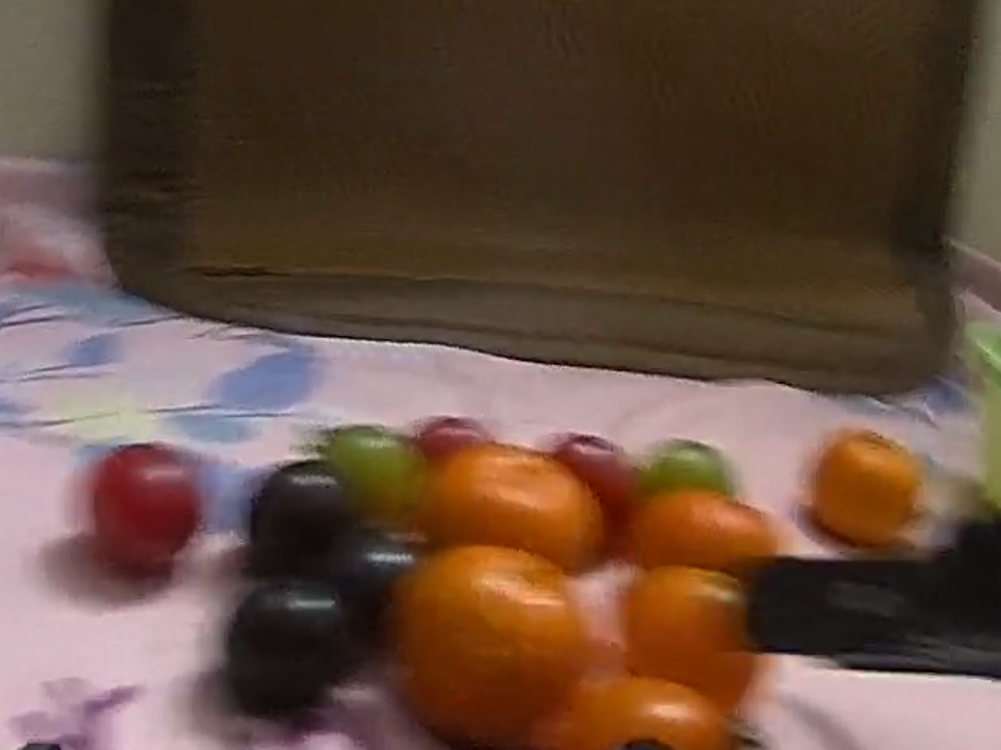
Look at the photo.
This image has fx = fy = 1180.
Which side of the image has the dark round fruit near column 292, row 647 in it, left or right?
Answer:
left
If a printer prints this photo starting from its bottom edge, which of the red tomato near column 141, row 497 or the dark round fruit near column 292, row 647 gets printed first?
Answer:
the dark round fruit
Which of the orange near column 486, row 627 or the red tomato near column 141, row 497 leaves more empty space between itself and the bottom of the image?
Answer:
the red tomato
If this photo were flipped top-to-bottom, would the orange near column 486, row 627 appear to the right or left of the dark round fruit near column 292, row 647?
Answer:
right
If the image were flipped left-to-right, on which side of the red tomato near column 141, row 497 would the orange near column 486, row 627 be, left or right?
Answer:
left
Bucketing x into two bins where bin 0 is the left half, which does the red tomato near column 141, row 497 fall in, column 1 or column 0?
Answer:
column 0
